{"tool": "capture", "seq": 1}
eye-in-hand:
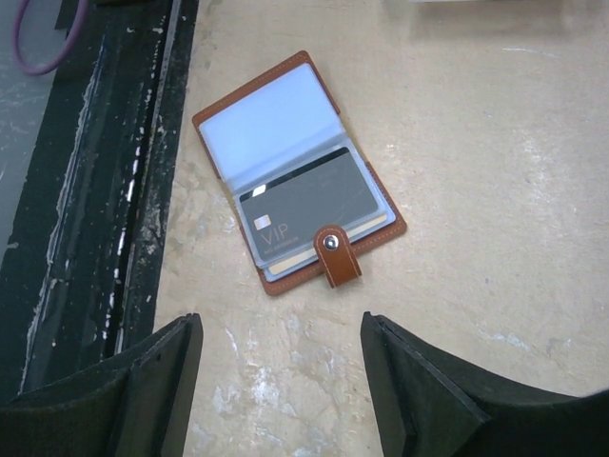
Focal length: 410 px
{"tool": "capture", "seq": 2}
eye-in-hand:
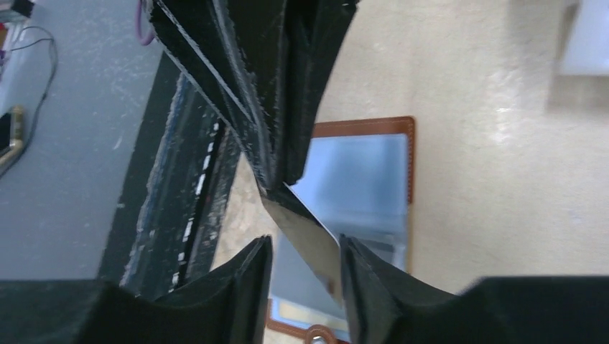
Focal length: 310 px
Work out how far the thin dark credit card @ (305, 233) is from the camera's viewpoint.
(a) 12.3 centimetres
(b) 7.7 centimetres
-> a
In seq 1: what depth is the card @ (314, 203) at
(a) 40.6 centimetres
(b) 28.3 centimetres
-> b
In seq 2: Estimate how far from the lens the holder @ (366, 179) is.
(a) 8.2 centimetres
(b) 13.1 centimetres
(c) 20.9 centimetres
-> c
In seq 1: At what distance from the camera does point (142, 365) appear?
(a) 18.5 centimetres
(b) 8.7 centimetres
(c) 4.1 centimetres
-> b
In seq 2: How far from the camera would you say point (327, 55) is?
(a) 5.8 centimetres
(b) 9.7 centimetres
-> b
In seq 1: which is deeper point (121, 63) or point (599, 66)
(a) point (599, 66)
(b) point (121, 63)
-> b
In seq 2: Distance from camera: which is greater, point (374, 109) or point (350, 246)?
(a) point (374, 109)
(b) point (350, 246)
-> a
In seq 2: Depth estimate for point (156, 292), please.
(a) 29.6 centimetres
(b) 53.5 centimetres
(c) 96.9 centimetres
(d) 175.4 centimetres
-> a
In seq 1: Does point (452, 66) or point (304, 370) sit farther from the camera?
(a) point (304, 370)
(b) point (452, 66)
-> b
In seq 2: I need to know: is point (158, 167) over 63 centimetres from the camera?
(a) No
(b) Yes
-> a
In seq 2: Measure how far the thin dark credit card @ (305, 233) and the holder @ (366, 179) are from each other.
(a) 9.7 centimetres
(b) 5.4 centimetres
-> a
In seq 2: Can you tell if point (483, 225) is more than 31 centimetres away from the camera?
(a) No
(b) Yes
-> a
